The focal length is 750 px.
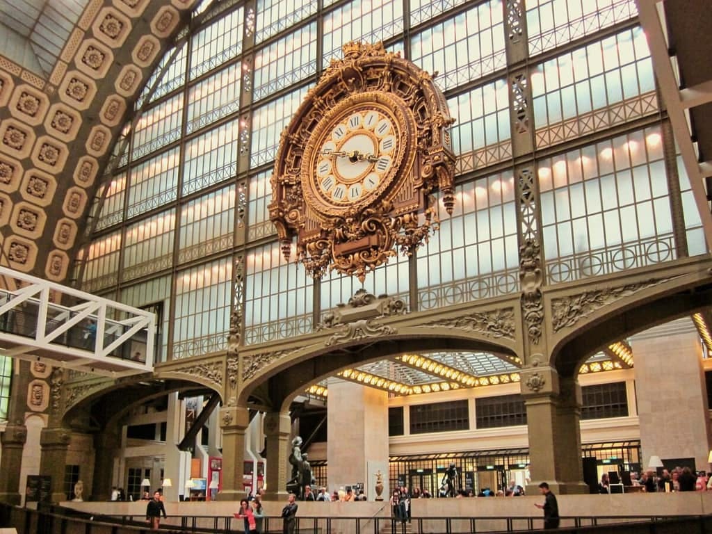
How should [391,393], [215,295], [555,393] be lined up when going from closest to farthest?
[555,393]
[215,295]
[391,393]

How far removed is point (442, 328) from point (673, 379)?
49.4 ft

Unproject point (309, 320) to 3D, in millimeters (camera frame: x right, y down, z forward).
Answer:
(-1680, 1933, 27328)

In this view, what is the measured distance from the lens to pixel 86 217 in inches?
1551

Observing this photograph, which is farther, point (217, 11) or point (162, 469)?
point (162, 469)

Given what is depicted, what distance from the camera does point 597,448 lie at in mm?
39156

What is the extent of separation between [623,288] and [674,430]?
15250 millimetres

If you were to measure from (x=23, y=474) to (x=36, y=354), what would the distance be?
923 cm

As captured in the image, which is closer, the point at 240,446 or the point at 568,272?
the point at 568,272

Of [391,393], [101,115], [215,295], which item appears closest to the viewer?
[215,295]

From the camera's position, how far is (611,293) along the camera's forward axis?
20.0 metres

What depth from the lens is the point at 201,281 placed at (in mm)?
32062

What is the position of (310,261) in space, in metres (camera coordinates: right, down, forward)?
(-1.64, -0.21, 27.08)

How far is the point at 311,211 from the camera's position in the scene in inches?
1084

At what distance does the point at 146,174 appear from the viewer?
3709cm

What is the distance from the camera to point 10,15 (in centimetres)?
3650

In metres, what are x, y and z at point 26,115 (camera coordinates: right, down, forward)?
(-15.75, -7.25, 35.91)

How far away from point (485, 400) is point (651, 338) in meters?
13.1

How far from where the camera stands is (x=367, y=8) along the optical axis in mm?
29172

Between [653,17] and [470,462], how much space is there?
130 feet

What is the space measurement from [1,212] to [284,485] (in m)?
19.2

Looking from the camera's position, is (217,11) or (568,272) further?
(217,11)

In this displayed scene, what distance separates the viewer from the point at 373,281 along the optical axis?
84.9 ft
